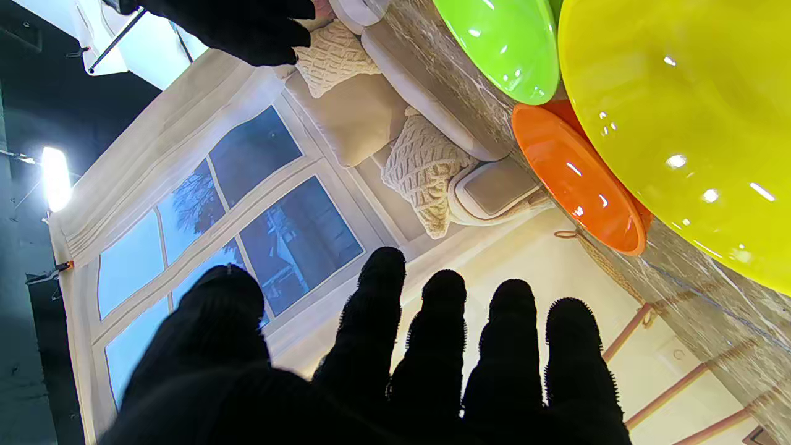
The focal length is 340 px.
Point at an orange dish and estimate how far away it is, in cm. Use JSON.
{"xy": [581, 178], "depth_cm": 29.3}
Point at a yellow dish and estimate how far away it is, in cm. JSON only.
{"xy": [680, 135], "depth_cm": 15.6}
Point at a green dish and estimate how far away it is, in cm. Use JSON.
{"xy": [501, 42], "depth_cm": 23.6}
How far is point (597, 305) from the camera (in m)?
0.496
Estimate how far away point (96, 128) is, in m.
2.859
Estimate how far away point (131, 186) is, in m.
0.877
